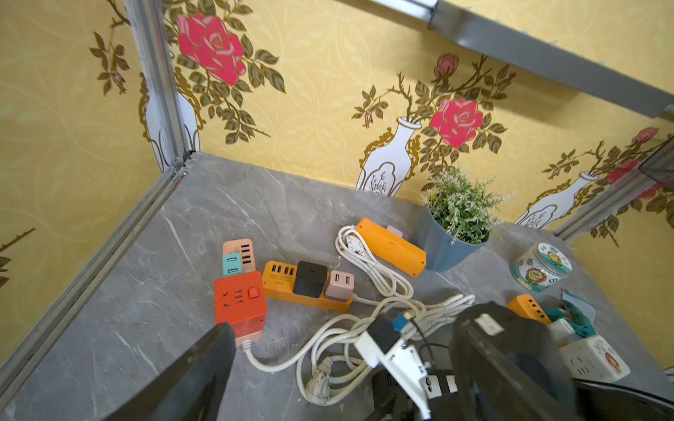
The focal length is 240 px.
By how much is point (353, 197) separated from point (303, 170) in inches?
6.12

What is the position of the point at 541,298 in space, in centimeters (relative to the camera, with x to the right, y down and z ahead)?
(48.5, 21.2, 56.2)

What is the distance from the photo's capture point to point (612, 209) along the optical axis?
693mm

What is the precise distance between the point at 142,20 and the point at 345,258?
0.543 m

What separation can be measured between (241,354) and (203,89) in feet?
1.635

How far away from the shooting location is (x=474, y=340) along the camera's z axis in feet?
0.270

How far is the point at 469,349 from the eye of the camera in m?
0.084

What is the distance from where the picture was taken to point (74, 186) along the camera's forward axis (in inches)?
14.14

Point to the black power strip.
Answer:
[443,383]

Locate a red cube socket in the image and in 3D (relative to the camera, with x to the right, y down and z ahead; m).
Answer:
(239, 304), at (-0.126, 0.119, 0.298)

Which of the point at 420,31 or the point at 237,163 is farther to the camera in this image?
the point at 237,163

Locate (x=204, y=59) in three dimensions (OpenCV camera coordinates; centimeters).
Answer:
(-27.5, -27.6, 47.9)

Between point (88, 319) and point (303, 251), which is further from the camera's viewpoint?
point (303, 251)

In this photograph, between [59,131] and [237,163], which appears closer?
[59,131]

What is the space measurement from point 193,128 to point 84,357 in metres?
0.450

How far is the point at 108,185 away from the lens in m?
0.419

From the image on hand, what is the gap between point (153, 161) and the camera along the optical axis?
530 millimetres

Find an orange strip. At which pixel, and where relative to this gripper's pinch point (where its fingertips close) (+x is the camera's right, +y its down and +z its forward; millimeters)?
(279, 286), offset (-99, 77, 297)

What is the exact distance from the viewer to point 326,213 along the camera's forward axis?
1.875 ft

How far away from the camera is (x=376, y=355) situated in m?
0.248
